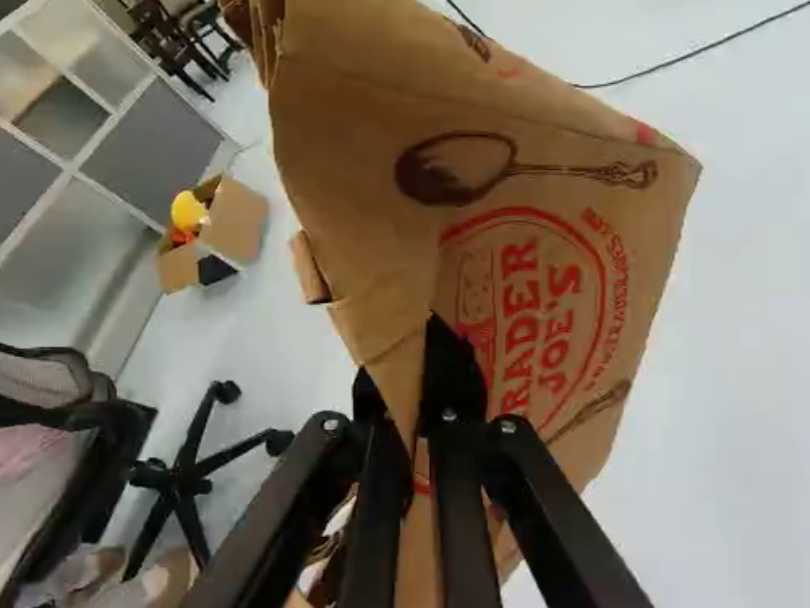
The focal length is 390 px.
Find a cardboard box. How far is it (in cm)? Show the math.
Location: (229, 240)
Edges: (181, 289), (247, 189)
Span in the image = sqrt((247 - 181)^2 + (289 - 189)^2) = 120 px
True span: about 58.3 cm
Distance = focal length * true span / span in the image = 390 * 58.3 / 120 = 189.5 cm
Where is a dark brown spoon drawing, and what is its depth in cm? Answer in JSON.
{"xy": [452, 180], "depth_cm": 14.7}
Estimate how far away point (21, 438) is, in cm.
62.1
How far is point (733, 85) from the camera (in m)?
1.24
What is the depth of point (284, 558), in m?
0.09
